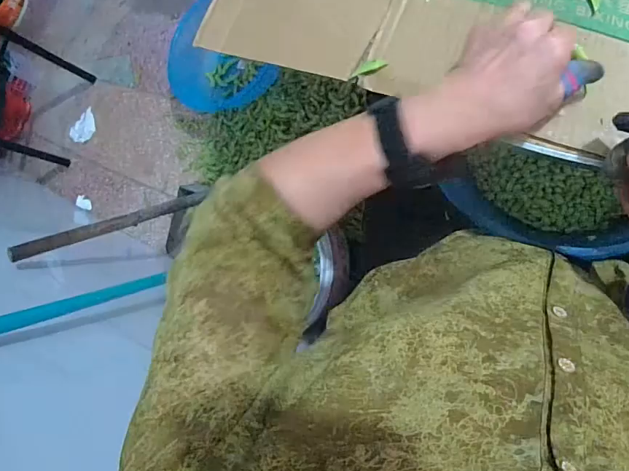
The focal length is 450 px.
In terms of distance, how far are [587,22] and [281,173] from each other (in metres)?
0.302

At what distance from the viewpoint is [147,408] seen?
0.213 m

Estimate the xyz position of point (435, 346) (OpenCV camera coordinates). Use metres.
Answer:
(0.066, 0.065, 0.248)

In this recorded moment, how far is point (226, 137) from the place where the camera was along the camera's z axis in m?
1.322

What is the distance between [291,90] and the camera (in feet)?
3.994

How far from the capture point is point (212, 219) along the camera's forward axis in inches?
12.50

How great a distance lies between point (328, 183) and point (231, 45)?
0.784ft

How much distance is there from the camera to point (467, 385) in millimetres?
221

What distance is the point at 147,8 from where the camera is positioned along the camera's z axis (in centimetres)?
154.5

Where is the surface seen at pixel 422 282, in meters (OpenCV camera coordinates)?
(0.101, 0.045, 0.418)

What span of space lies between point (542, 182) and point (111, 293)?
0.681 metres

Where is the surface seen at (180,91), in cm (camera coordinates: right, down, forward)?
(-48.0, -45.0, 142.5)

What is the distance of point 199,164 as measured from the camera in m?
1.347

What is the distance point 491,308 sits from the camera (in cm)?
29.6

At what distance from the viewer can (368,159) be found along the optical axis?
304 millimetres
